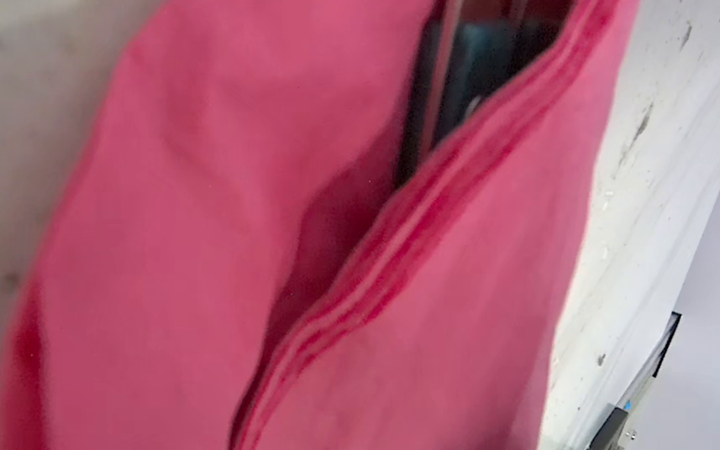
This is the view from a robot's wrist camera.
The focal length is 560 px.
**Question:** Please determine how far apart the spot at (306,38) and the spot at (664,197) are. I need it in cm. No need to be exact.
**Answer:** 32 centimetres

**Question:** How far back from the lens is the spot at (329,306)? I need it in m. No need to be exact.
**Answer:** 0.08 metres

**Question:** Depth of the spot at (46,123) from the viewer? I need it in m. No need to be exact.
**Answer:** 0.04 metres

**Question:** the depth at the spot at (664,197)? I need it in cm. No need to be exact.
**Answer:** 33 centimetres

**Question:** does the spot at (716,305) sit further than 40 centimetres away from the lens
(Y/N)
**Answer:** Y

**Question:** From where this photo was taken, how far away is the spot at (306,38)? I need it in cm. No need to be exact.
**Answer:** 6 centimetres

